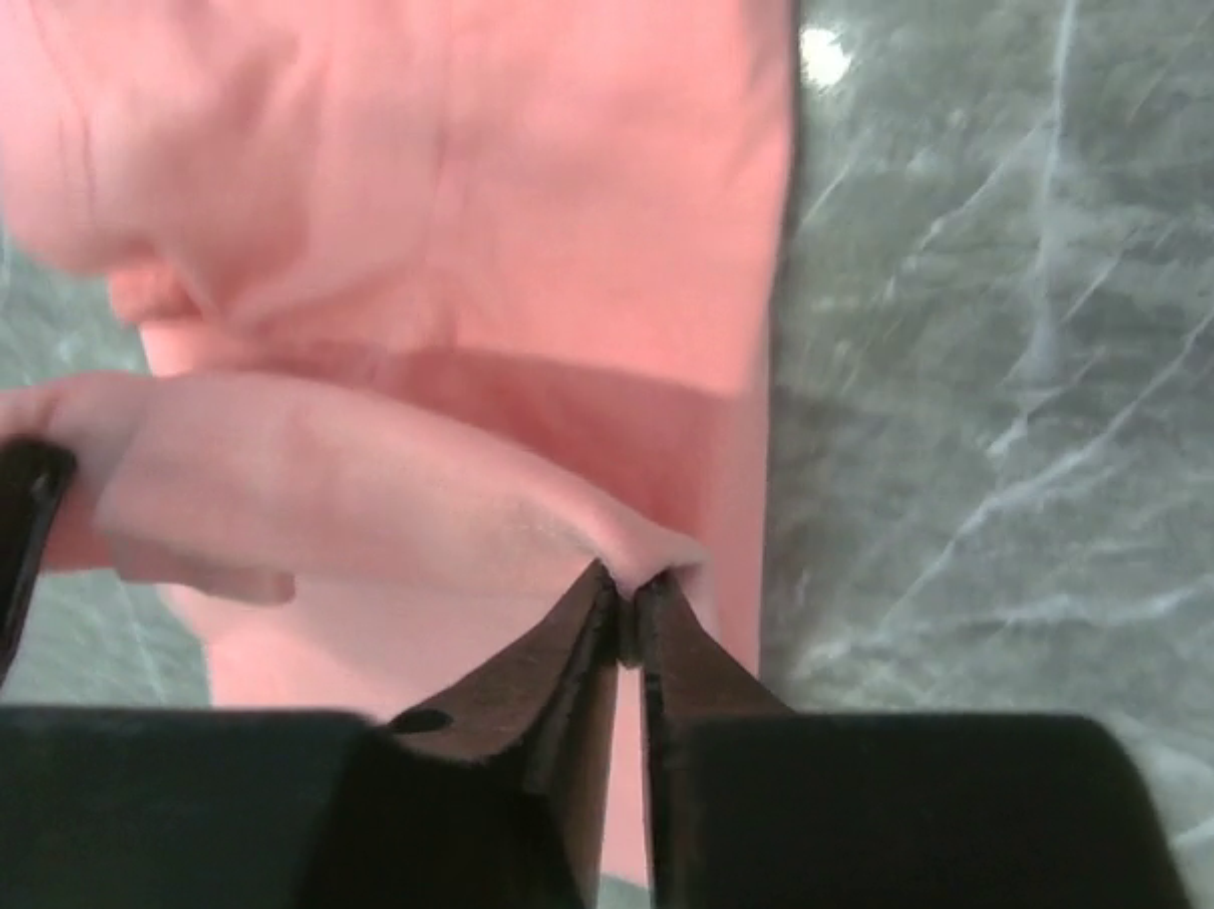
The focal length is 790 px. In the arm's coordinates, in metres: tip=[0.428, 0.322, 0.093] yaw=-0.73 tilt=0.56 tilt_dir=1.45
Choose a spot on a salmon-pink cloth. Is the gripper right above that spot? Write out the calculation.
Salmon-pink cloth: at (438, 251)
Where the gripper would land: (727, 450)
Error right in the picture ≈ -0.082 m
Error up in the picture ≈ 0.046 m
Picture right, in the arm's axes = (cos(yaw), sin(yaw)) = (cos(-0.73), sin(-0.73)) = (0.745, -0.667)
Picture up, in the arm's axes = (-sin(yaw), cos(yaw)) = (0.667, 0.745)
Move = error right · picture right + error up · picture up = -0.082 · (0.745, -0.667) + 0.046 · (0.667, 0.745) = (-0.030, 0.089) m
Goal = tip + move = (0.428, 0.322) + (-0.030, 0.089) = (0.398, 0.411) m
Length of the move = √((-0.030)² + 0.089²) = 0.094 m
Lined up (within 0.02 m)? 0.094 ≥ 0.02, so no
